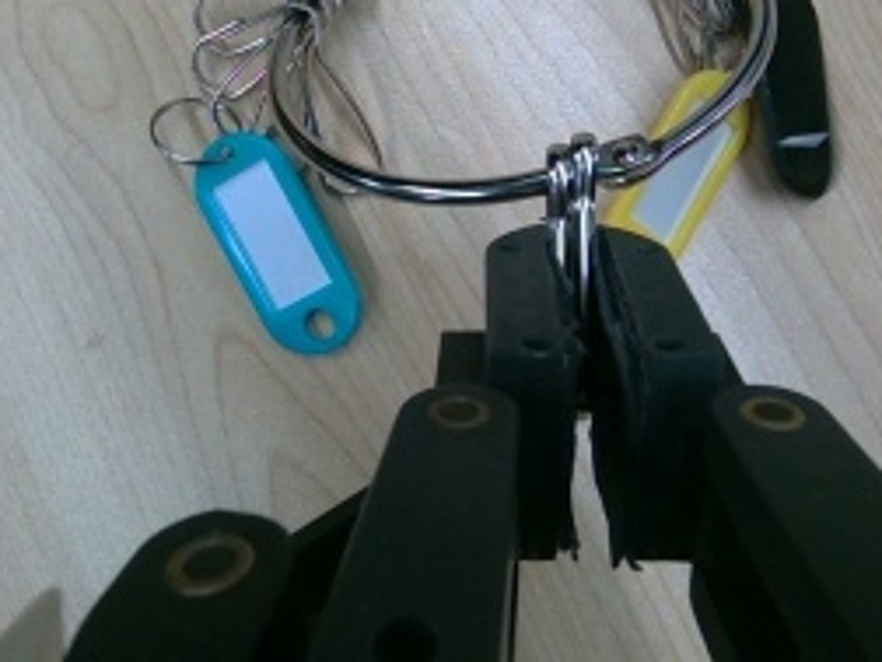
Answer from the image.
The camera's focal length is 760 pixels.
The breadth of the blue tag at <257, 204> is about 2 centimeters.
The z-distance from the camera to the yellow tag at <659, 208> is 15 centimeters.
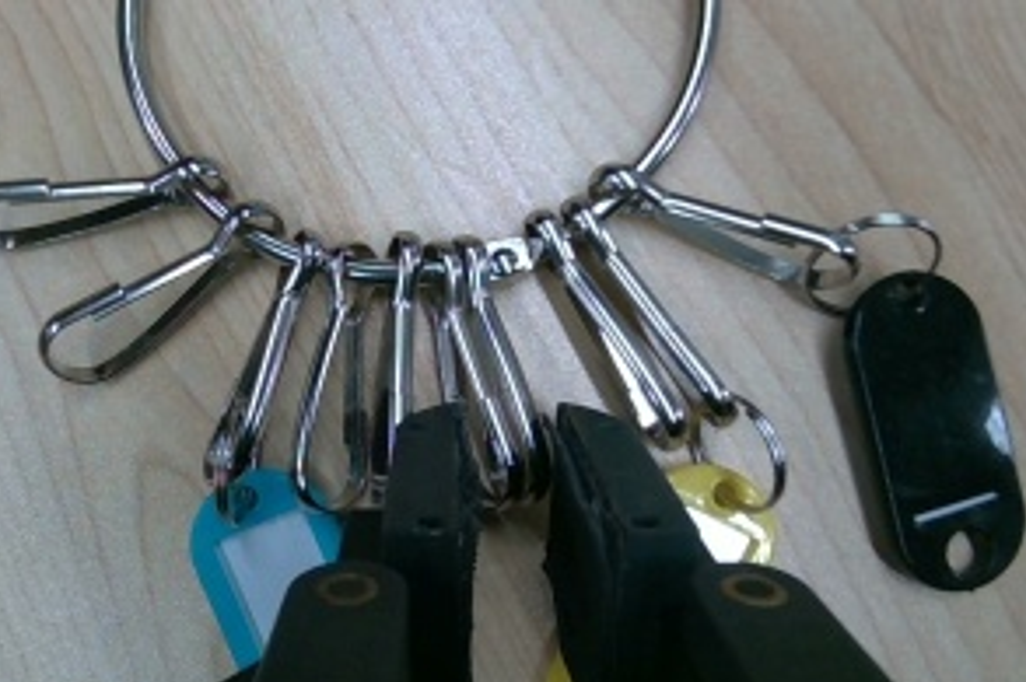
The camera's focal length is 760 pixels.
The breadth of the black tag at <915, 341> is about 2 centimeters.
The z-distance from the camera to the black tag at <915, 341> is 11 centimeters.
